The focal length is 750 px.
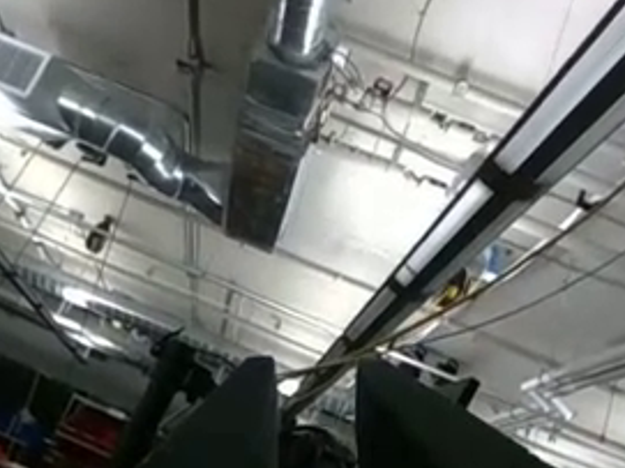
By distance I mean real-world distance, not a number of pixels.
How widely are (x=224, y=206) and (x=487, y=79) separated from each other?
4.740 feet

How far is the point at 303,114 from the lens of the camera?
2859mm

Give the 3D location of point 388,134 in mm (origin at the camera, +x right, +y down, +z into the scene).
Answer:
(297, -397, 3074)

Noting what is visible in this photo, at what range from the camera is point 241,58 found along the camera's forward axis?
3.090m

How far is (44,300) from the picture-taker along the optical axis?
5.070 meters

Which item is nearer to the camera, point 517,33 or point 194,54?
point 517,33

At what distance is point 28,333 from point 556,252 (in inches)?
138.97

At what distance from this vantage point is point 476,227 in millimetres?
2526

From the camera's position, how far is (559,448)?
15.707 ft

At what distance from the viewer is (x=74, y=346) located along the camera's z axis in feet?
16.606

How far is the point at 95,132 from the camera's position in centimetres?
329.9

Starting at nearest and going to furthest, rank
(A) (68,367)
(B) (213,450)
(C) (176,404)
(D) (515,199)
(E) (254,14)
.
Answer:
(B) (213,450)
(C) (176,404)
(D) (515,199)
(E) (254,14)
(A) (68,367)

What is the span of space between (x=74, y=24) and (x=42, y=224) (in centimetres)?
213.5

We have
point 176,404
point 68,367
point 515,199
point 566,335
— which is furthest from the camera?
point 68,367

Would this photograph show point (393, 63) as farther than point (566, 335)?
No

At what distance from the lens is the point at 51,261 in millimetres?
5154

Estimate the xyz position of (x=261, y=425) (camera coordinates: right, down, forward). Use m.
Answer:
(-0.006, 0.021, 0.081)

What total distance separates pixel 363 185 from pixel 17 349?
290.7 cm

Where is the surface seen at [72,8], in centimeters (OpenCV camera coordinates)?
(-102.4, -95.8, 312.6)

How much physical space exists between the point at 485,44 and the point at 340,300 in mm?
2275

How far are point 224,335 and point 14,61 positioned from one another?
2.645 metres

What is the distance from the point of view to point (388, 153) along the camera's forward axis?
328.2 centimetres
